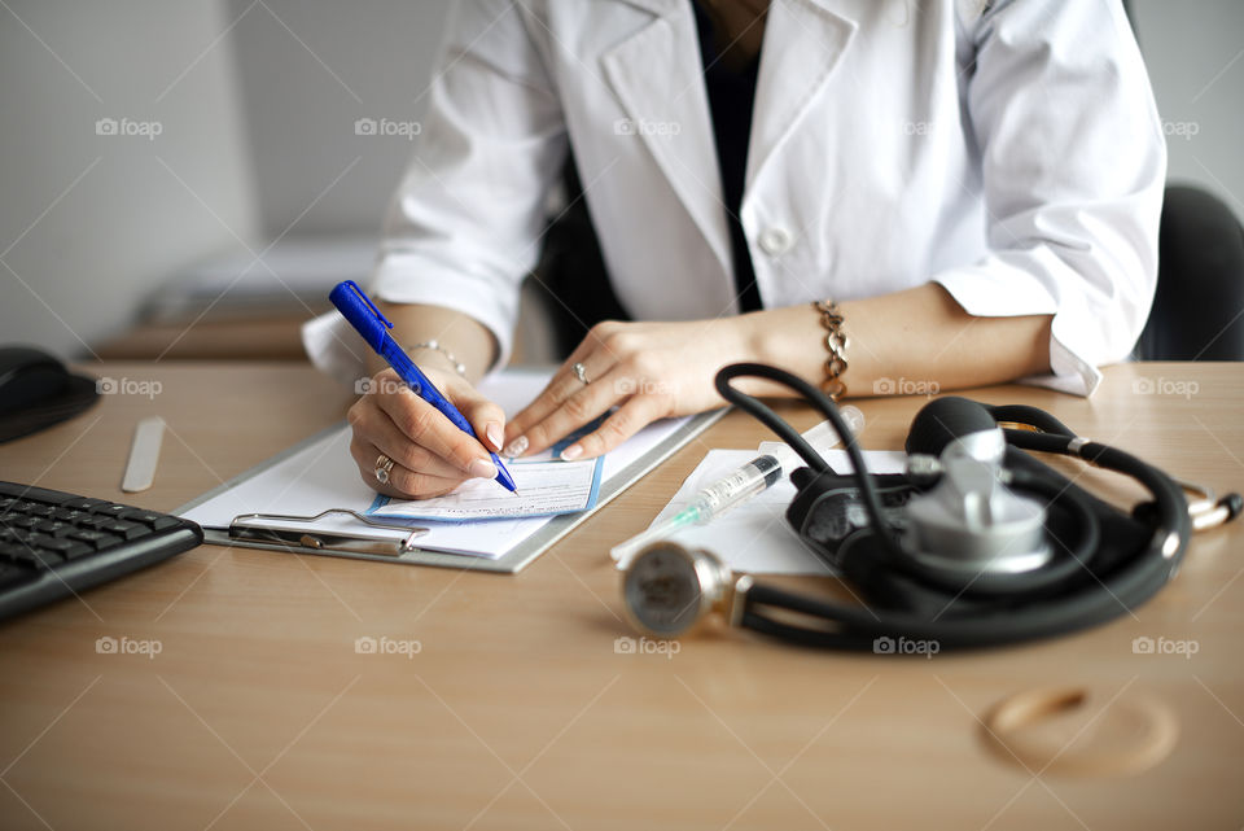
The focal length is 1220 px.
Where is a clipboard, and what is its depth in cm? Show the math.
Location: (411, 547)
Opposite edges: (205, 539), (726, 411)
Size in the image = sqrt((726 - 205)^2 + (539 - 411)^2) = 536 px
Real size: about 26.3 cm
Depth = focal length * real size / size in the image = 1220 * 26.3 / 536 = 59.9 cm
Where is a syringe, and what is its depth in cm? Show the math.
Location: (739, 484)
Opposite edges: (614, 559), (863, 414)
Size in the image = sqrt((863 - 614)^2 + (559 - 414)^2) = 288 px
Real size: about 14.2 cm
Depth = focal length * real size / size in the image = 1220 * 14.2 / 288 = 60.2 cm
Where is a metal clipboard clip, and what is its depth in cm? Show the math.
Location: (325, 537)
Opposite edges: (230, 524), (426, 532)
Size in the image = sqrt((426 - 230)^2 + (532 - 524)^2) = 196 px
Real size: about 9.8 cm
Depth = focal length * real size / size in the image = 1220 * 9.8 / 196 = 61.0 cm
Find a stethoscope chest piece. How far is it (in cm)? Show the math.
Location: (677, 589)
Opposite edges: (622, 595), (748, 580)
Size in the image = sqrt((748 - 622)^2 + (595 - 580)^2) = 127 px
Real size: about 5.1 cm
Depth = focal length * real size / size in the image = 1220 * 5.1 / 127 = 49.0 cm
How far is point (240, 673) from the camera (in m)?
0.501
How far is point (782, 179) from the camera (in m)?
0.871
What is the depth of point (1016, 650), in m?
0.469
